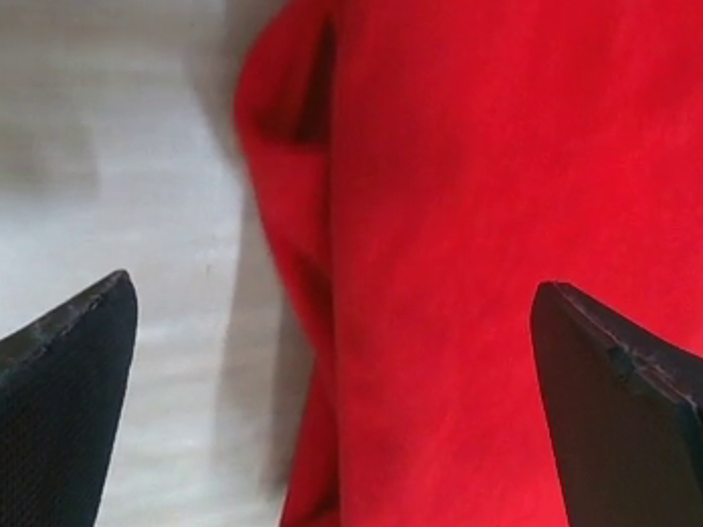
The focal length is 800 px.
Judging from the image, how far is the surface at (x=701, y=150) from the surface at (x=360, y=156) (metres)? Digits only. 0.106
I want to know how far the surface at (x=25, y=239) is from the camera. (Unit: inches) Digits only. 6.5
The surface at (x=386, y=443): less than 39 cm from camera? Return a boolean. True
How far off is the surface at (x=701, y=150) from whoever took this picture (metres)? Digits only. 0.210
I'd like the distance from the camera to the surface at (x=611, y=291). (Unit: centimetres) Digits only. 21.9
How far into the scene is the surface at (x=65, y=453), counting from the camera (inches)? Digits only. 4.4
